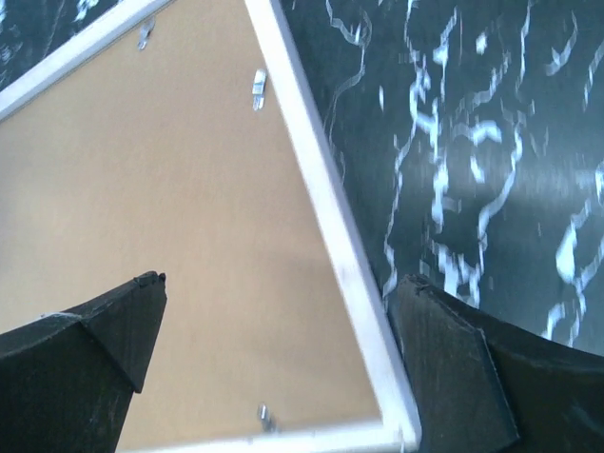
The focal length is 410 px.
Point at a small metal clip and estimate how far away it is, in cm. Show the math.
Pixel: (261, 75)
Opposite edges: (256, 110), (261, 69)
Apparent span = √((261 - 256)² + (110 - 69)²) = 41 px
Actual span ≈ 2.7 cm
Distance from the camera = focal length × actual span / apparent span = 410 × 2.7 / 41 = 27.0 cm
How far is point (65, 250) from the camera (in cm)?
35.4
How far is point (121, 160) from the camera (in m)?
0.320
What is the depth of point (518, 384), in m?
0.069
